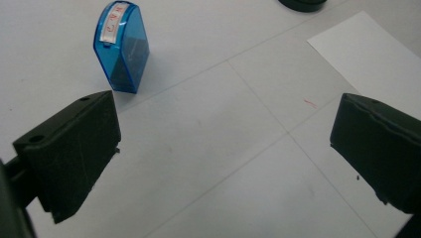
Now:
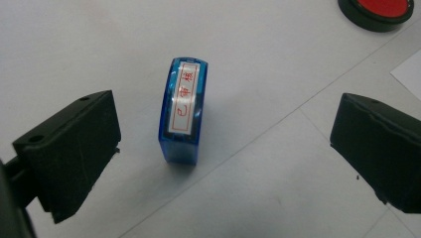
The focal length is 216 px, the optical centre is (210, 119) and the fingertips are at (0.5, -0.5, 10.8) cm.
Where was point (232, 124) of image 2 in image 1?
[170, 68]
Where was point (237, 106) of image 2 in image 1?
[176, 56]
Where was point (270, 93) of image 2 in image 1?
[205, 49]
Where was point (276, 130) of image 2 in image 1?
[205, 74]
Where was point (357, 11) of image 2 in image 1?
out of view
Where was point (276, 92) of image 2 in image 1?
[210, 49]
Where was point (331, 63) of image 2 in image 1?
[259, 32]
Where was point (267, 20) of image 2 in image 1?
out of view
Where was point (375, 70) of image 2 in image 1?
[295, 38]
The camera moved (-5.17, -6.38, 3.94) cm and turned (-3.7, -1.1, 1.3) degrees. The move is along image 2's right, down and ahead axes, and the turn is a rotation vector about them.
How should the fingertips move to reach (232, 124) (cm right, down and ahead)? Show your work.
Same point in image 1: (170, 68)
Lens distortion: small
With the camera's turn undone = (170, 68) rotated by (3.7, 1.1, -1.3) degrees = (172, 54)
Parallax in y = 54 - 124 = -70 px
Pixels from centre = 54 - 119 = -65 px
Depth = (focal length * move down - pixels from centre * move ahead) / parallax = (216 * (-6.38) - (-65) * 3.94) / (-70) = (-1378.08 - (-256.1)) / (-70) = -1121.98 / (-70) = 16.0 cm
Right of the camera = (x - centre x) * depth / focal length = (232 - 210) * 16.0 / 216 = 1.6 cm
Down from the camera = (y - centre y) * depth / focal length = (124 - 119) * 16.0 / 216 = 0.4 cm
Offset = (right, down, depth) - fingertips = (1.6, 0.4, 16.0) - (0.5, -0.5, 10.8) = (1.1, 0.9, 5.2) cm
Between the fingers? no
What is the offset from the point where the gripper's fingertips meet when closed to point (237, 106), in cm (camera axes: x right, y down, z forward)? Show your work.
Same point in image 1: (176, 56)
Lens distortion: small
With the camera's turn undone = (176, 56) rotated by (3.7, 1.1, -1.3) degrees = (178, 42)
Parallax in y = 42 - 106 = -64 px
Pixels from centre = 42 - 119 = -77 px
Depth = (focal length * move down - pixels from centre * move ahead) / parallax = (216 * (-6.38) - (-77) * 3.94) / (-64) = (-1378.08 - (-303.38)) / (-64) = -1074.7 / (-64) = 16.8 cm
Right of the camera = (x - centre x) * depth / focal length = (237 - 210) * 16.8 / 216 = 2.1 cm
Down from the camera = (y - centre y) * depth / focal length = (106 - 119) * 16.8 / 216 = -1.0 cm
Offset = (right, down, depth) - fingertips = (2.1, -1.0, 16.8) - (0.5, -0.5, 10.8) = (1.6, -0.5, 6.0) cm
Between the fingers? no
